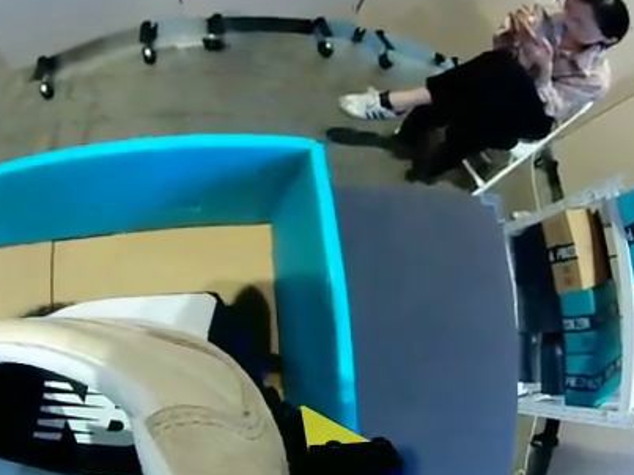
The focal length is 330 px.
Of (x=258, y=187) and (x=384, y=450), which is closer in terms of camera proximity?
(x=384, y=450)

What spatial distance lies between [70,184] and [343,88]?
4.783 ft

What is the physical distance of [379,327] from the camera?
12.48 inches

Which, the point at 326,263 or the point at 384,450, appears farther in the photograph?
the point at 326,263

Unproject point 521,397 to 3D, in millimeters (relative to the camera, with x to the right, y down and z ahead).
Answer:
(907, 629, 1103)

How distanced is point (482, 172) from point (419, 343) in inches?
59.53

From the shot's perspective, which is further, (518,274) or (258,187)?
(518,274)

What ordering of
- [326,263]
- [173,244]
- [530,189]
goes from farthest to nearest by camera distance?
[530,189], [173,244], [326,263]

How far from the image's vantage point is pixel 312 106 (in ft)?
4.41

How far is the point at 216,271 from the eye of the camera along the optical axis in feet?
0.92

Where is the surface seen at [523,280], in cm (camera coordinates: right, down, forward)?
(86.7, 14.3, 118.6)

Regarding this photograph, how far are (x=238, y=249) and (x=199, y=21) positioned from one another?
4.931 feet

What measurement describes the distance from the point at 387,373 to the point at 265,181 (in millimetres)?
221

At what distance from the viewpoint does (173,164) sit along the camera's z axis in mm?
175

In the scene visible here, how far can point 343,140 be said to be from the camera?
1.33 meters

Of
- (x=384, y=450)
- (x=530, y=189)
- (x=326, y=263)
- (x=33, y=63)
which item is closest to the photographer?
(x=384, y=450)

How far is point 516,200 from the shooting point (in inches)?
64.01

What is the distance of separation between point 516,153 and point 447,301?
3.499 ft

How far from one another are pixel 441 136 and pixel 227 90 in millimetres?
938

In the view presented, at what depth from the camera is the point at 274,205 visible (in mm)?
263

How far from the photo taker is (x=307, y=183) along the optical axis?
190 mm

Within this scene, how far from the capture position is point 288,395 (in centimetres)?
25.2

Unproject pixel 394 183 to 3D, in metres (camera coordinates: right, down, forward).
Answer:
(0.321, -0.230, 1.345)
